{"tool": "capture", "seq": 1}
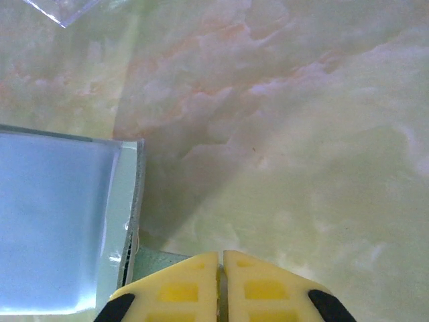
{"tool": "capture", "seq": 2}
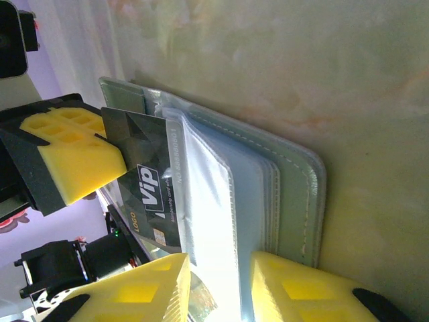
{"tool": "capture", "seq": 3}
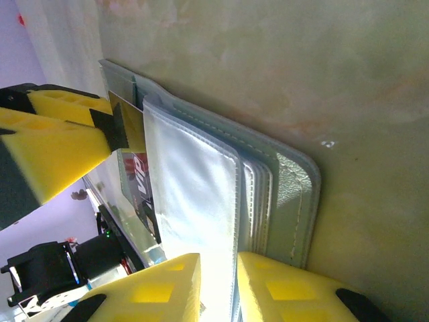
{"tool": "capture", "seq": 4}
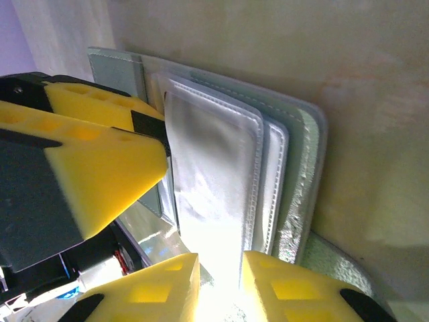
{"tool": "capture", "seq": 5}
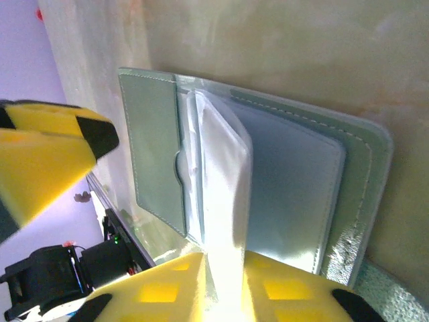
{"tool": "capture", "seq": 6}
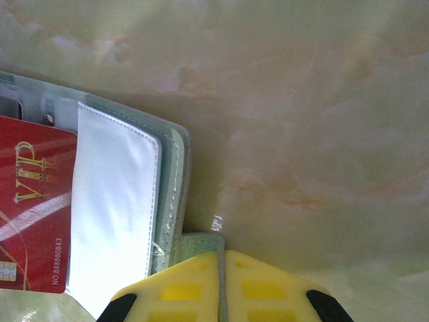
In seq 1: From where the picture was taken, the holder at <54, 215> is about 120 millimeters away.
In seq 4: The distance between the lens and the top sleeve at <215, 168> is 99 millimeters.
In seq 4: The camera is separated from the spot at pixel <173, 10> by 100 millimeters.
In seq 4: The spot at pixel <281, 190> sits 77 millimeters from the camera.
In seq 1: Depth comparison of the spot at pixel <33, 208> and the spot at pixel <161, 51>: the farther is the spot at pixel <161, 51>.
